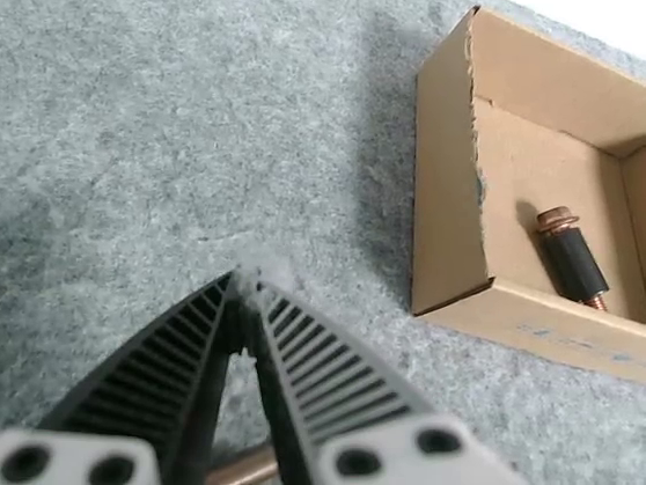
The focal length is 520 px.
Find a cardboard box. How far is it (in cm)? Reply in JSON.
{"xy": [531, 129], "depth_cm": 31.3}
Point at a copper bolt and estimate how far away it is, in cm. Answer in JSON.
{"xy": [256, 464], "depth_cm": 17.2}
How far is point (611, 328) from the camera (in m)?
0.20
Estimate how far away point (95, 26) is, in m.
0.24
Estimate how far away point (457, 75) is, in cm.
25.2
